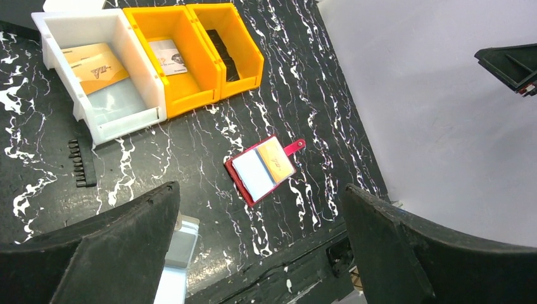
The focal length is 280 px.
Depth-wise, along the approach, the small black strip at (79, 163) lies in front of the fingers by seventeen centimetres.
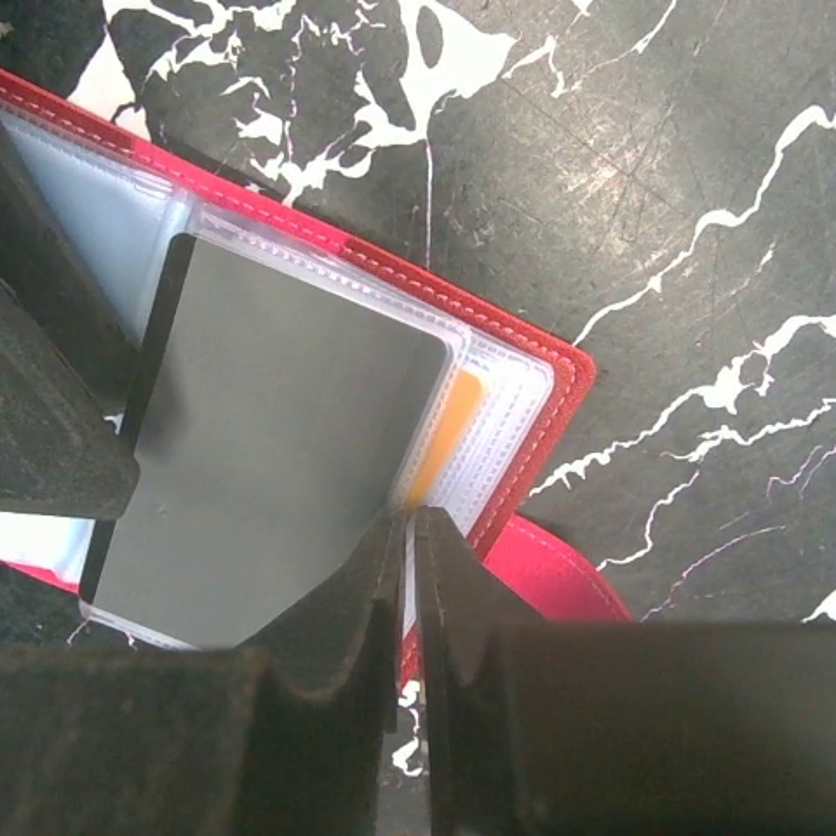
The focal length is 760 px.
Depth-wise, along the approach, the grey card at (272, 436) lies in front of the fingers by one centimetre.
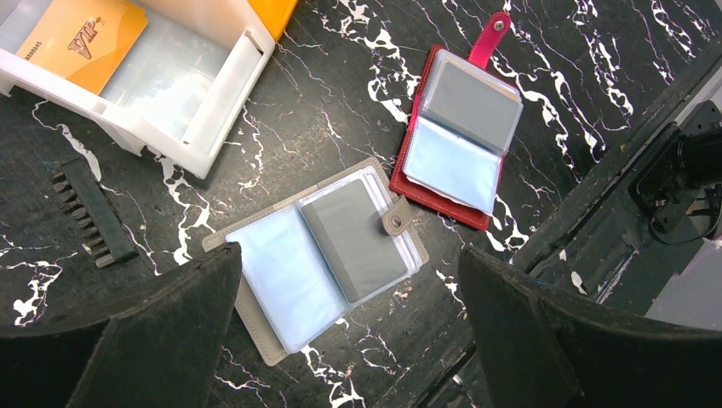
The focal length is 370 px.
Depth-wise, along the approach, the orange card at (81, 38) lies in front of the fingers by eighteen centimetres.
